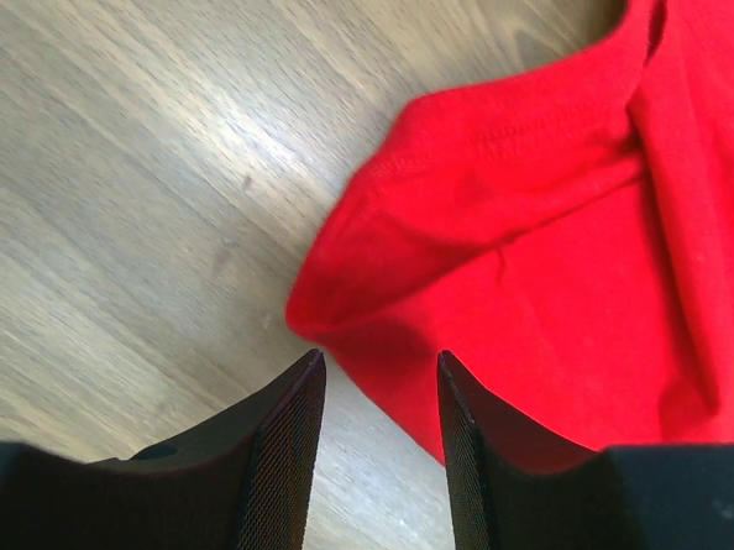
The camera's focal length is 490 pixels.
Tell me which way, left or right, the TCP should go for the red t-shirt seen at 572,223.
The red t-shirt seen at 572,223? right.
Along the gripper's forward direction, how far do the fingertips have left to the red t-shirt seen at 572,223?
About 0.061m along the axis.
